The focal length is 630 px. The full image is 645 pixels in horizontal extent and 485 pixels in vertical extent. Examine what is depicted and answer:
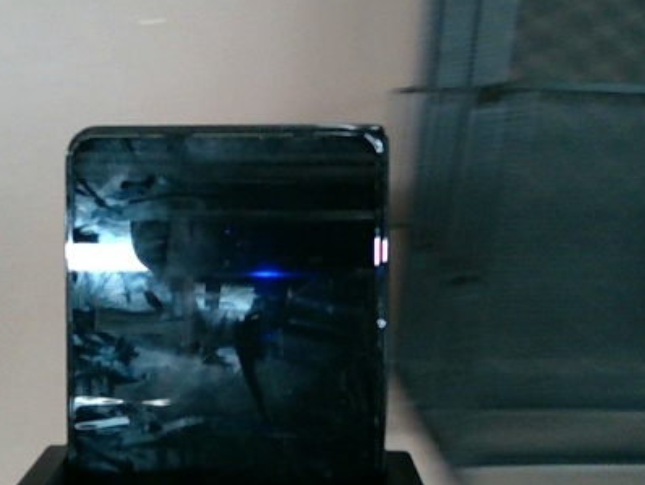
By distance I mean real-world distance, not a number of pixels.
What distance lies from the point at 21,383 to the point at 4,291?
0.217 feet

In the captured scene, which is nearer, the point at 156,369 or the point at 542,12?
the point at 156,369

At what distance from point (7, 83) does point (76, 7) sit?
6.3 centimetres

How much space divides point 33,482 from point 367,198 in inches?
3.84

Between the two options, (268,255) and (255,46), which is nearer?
(268,255)

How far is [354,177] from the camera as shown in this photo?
149 millimetres

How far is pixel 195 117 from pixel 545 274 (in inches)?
10.26

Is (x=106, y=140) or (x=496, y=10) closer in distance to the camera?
(x=106, y=140)

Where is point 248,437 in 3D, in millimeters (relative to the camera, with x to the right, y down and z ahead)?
(-18, 48, 154)

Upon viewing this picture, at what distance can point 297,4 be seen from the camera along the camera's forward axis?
1.263 feet

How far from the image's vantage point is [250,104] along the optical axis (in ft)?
1.293

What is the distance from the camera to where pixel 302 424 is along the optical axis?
154 mm

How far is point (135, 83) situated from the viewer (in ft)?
1.249

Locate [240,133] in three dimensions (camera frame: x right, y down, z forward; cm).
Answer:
(-2.0, -2.6, 14.9)

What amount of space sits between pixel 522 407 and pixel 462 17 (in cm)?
27.2

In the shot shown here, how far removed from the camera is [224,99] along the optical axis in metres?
0.391

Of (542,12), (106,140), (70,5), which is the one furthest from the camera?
(542,12)

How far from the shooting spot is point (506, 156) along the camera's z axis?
0.424m

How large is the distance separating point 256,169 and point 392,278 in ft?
0.950

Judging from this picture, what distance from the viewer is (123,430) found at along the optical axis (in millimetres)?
150

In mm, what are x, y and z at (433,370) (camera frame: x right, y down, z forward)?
(77, 90, 446)

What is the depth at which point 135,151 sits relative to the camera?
0.479 feet

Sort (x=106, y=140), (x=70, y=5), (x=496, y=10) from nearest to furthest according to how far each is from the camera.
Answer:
1. (x=106, y=140)
2. (x=496, y=10)
3. (x=70, y=5)
